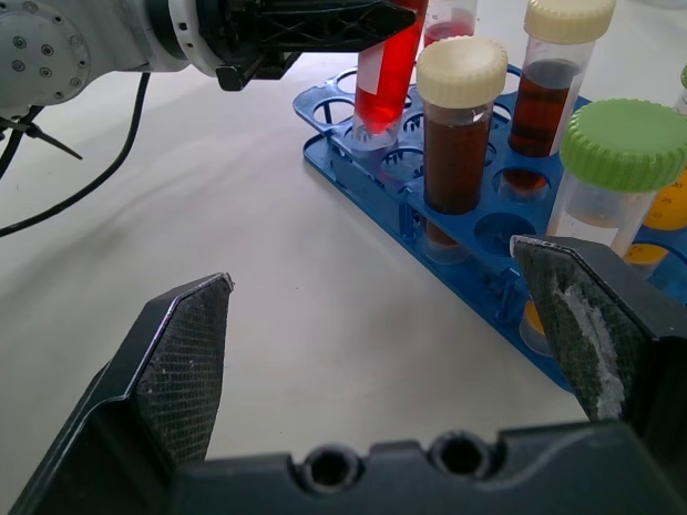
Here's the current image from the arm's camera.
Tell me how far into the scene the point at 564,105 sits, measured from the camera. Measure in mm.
210
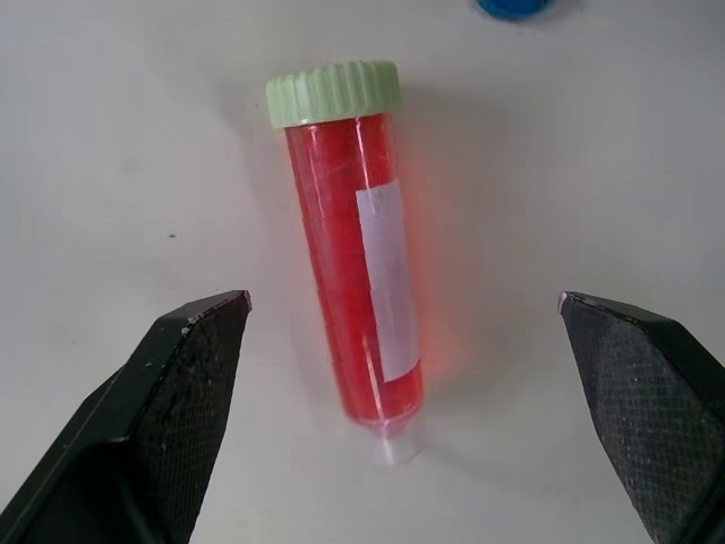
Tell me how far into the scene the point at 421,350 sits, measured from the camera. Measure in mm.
162
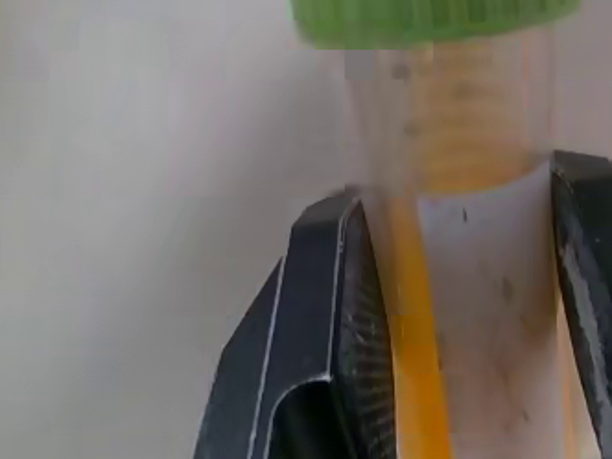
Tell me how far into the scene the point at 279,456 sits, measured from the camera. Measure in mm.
65
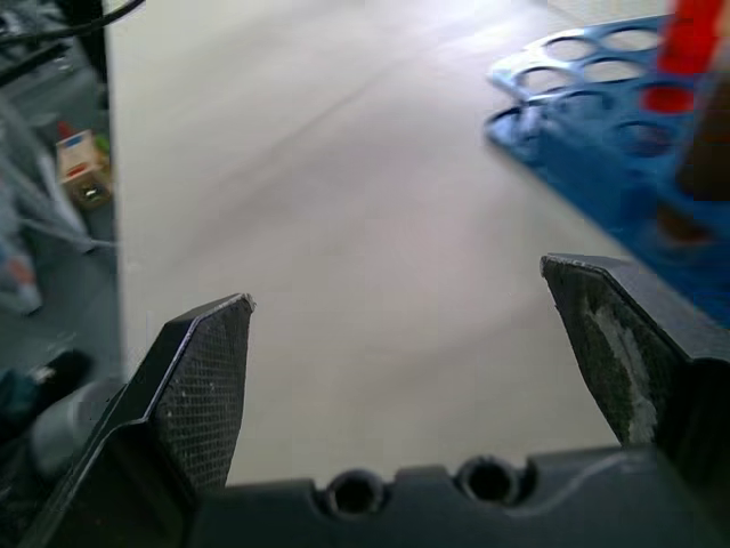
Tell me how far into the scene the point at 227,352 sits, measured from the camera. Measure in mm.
88
